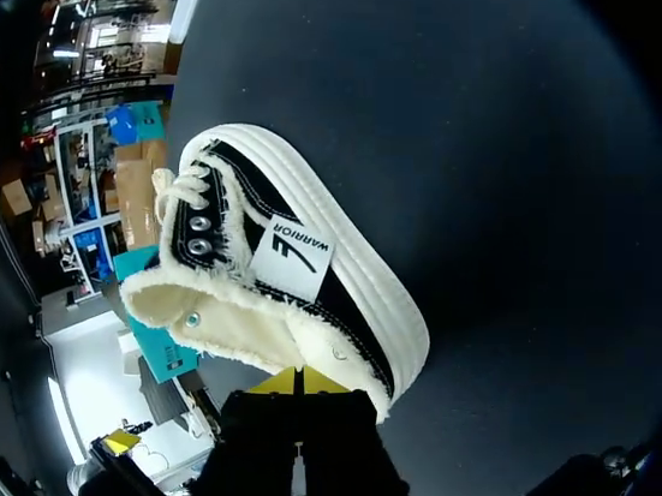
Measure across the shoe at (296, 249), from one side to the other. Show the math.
Physical size: about 12.7 cm
Edges: (251, 364), (322, 184)
Size in pixels = sqrt((322 - 251)^2 + (364 - 184)^2) = 193 px
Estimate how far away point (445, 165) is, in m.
0.096
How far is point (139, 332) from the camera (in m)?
0.410
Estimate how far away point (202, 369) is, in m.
0.692
